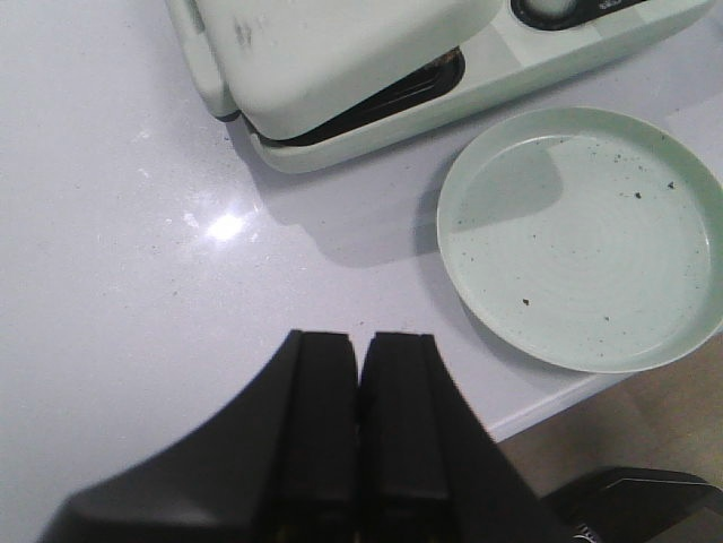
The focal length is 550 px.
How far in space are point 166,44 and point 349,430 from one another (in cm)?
45.6

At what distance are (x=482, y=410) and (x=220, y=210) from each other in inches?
8.72

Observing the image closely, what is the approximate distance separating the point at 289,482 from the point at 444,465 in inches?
0.82

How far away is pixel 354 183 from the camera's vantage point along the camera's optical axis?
39.8 cm

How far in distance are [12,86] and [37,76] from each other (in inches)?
0.83

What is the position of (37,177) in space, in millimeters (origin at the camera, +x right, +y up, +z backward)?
(-241, 52, -415)

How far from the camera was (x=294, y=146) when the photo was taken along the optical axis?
1.121 feet

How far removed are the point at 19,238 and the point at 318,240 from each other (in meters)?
0.21

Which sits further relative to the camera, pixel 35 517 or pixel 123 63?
pixel 123 63

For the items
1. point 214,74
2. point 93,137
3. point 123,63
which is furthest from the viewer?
point 123,63

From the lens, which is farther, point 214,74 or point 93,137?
point 93,137

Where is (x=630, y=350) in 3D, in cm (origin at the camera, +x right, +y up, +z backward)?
(16.1, -6.2, -33.5)

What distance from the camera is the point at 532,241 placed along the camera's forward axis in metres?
0.37

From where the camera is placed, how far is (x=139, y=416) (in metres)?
0.34

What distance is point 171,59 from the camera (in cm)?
45.7

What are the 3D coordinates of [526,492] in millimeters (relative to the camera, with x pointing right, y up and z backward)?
(21, -31, -71)

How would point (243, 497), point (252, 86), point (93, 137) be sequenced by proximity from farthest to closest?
point (93, 137), point (252, 86), point (243, 497)

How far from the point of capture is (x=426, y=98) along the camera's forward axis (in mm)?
351

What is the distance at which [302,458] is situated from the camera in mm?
77

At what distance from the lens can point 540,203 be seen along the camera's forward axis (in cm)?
37.7

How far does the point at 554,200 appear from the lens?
1.239 ft

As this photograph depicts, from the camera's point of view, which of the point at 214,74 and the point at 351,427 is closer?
the point at 351,427

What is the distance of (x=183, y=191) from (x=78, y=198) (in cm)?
7.7
